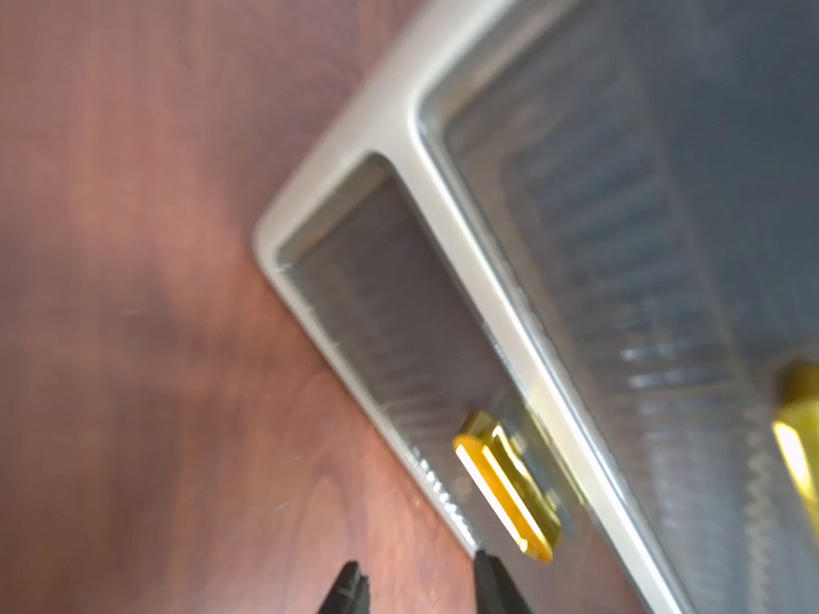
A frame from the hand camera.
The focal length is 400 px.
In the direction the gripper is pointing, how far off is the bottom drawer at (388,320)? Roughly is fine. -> Roughly 5 cm.
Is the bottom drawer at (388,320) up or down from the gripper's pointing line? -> Up.
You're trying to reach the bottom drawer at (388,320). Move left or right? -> Left.
